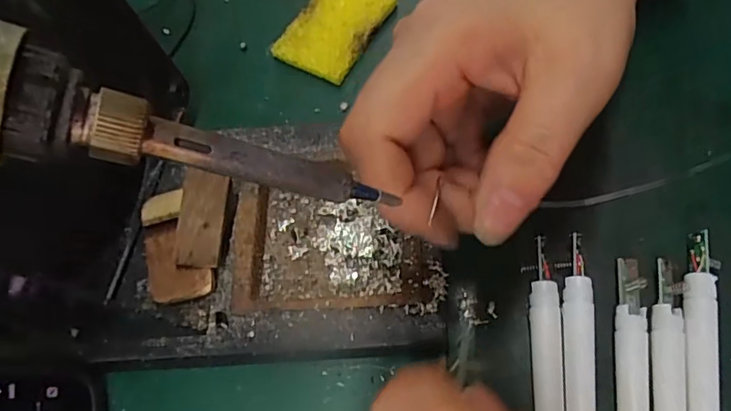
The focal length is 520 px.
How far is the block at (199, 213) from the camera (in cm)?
20.5
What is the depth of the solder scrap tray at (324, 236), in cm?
21.6
